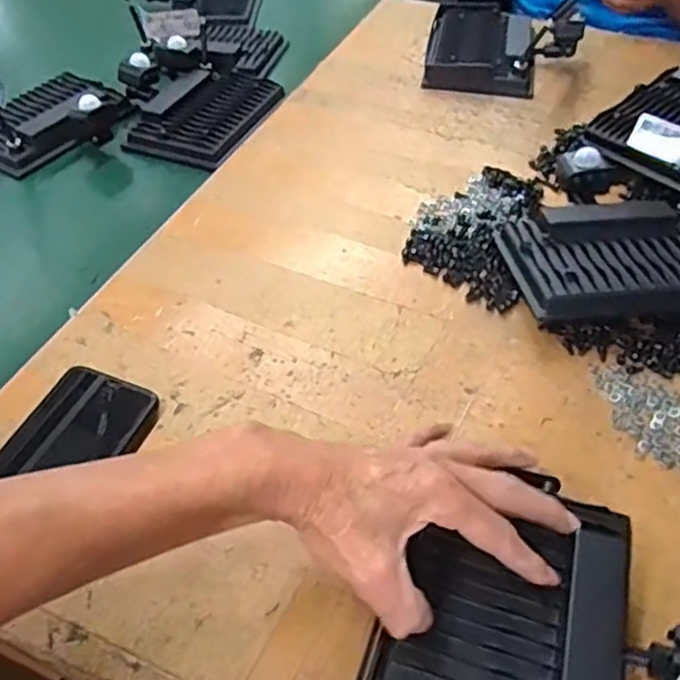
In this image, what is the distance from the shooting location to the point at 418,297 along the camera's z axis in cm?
57.9

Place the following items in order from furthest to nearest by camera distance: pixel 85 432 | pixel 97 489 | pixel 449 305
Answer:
pixel 449 305
pixel 85 432
pixel 97 489

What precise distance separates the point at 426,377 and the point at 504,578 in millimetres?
174

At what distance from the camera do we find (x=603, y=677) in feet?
1.116

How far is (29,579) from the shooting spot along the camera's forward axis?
292 millimetres

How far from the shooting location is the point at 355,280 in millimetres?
588

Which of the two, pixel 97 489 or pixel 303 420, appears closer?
pixel 97 489

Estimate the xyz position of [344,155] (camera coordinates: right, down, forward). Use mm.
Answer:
(5, -194, 720)

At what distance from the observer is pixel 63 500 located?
30.3 centimetres

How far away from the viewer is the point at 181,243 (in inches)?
24.79

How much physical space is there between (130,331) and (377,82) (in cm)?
47.7

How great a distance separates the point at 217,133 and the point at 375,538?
22.63 inches

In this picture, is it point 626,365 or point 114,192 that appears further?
point 114,192

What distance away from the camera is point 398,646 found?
0.363 meters

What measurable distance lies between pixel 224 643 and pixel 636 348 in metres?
0.374

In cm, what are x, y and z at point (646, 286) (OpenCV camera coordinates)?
(23.3, -4.0, 52.5)

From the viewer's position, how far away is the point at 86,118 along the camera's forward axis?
0.751m

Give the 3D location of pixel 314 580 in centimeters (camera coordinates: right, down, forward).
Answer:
(-1.5, 14.4, 40.3)

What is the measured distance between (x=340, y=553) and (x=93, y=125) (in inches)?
24.26

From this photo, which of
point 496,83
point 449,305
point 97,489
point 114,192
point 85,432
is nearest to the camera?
point 97,489

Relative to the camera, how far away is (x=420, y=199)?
2.214 ft

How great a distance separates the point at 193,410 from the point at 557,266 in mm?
304
